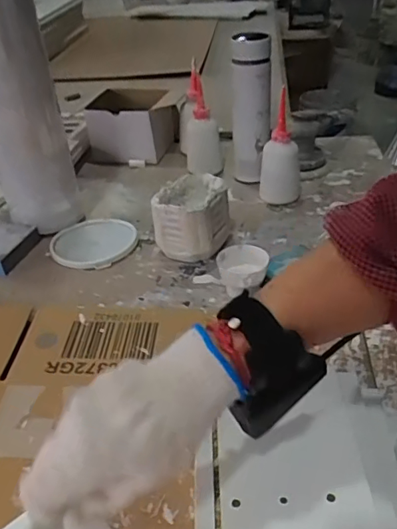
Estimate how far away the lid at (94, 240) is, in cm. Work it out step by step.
Edges: (49, 248), (138, 240)
True size ~ 13.1 cm
Apparent size = sqrt((138 - 49)**2 + (248 - 240)**2) = 89 px
Focal length ~ 510 px
Distance from the camera = focal length * true size / apparent size = 510 * 13.1 / 89 = 75.1 cm
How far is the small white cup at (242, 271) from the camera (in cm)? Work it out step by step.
Edges: (235, 244), (235, 296)
True size ~ 6.6 cm
Apparent size = 296 - 244 = 52 px
Distance from the camera = focal length * true size / apparent size = 510 * 6.6 / 52 = 64.7 cm
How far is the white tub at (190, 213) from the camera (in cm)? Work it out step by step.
Edges: (190, 173), (190, 262)
True size ~ 12.6 cm
Apparent size = 262 - 173 = 89 px
Distance from the camera = focal length * true size / apparent size = 510 * 12.6 / 89 = 72.2 cm
